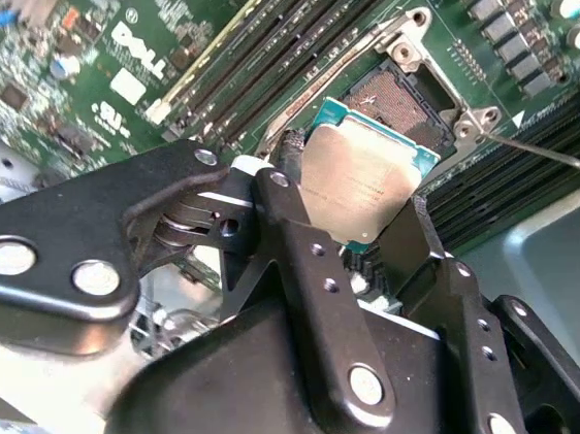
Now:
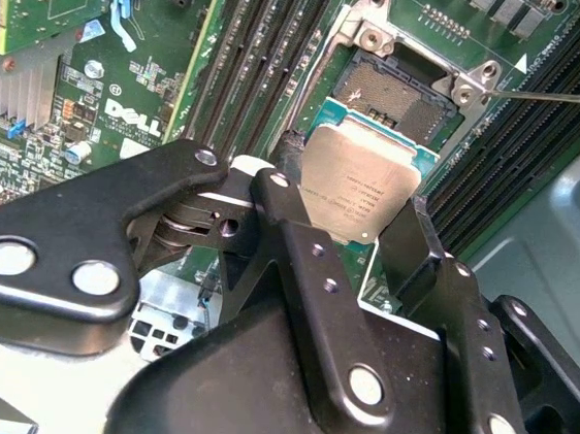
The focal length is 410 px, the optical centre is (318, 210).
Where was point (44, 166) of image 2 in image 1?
[18, 70]
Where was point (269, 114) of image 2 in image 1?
[283, 93]
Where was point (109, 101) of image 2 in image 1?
[120, 25]
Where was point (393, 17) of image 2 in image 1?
[427, 40]
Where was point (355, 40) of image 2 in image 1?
[388, 49]
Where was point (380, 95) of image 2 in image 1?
[391, 106]
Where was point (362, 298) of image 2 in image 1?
hidden
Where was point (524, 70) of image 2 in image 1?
[518, 125]
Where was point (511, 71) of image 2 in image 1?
[507, 122]
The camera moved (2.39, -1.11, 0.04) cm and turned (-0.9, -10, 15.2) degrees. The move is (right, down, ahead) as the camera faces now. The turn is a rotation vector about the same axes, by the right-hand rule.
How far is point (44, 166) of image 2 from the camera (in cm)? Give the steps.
In image 1: (18, 70)
Lens distortion: small
With the camera's turn undone = (18, 70) rotated by (0.9, 10, -15.2) degrees = (92, 144)
Parallax in x = 92 - 44 = 48 px
Pixels from centre = 92 - 318 = -226 px
Depth = (focal length * move right - pixels from centre * move ahead) / parallax = (410 * 2.39 - (-226) * 0.04) / 48 = (979.9 - (-9.04)) / 48 = 988.94 / 48 = 20.6 cm
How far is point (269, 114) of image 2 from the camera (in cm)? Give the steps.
In image 1: (283, 93)
Lens distortion: small
With the camera's turn undone = (283, 93) rotated by (0.9, 10, -15.2) degrees = (324, 91)
Parallax in x = 324 - 269 = 55 px
Pixels from centre = 324 - 318 = 6 px
Depth = (focal length * move right - pixels from centre * move ahead) / parallax = (410 * 2.39 - 6 * 0.04) / 55 = (979.9 - 0.24) / 55 = 979.66 / 55 = 17.8 cm
